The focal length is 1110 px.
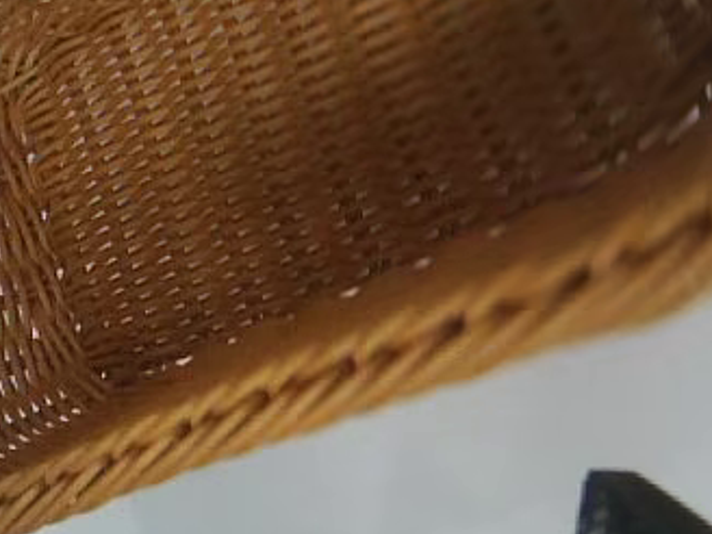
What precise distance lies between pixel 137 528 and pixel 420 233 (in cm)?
18.8

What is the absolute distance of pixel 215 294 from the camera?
1.202 ft

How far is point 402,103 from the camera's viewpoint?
32.2cm

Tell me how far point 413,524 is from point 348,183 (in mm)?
106

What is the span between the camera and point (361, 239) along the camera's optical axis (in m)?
0.332

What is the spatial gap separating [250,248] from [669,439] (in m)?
0.139

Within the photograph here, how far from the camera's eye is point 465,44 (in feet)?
1.011

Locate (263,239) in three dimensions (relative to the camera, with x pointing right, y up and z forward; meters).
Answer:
(-0.029, 0.009, 0.355)

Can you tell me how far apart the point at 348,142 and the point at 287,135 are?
0.024 meters

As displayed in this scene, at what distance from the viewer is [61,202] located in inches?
15.51

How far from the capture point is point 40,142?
0.397 m

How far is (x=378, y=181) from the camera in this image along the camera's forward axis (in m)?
0.328

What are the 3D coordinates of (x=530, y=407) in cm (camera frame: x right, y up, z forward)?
(4.8, -3.9, 31.7)

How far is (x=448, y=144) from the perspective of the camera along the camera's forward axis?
0.314 meters

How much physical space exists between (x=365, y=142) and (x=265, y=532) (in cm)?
14.4

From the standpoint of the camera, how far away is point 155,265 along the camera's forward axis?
381mm

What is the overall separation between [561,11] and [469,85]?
3.1 cm

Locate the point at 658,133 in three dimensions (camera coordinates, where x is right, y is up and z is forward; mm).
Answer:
(73, 32, 279)
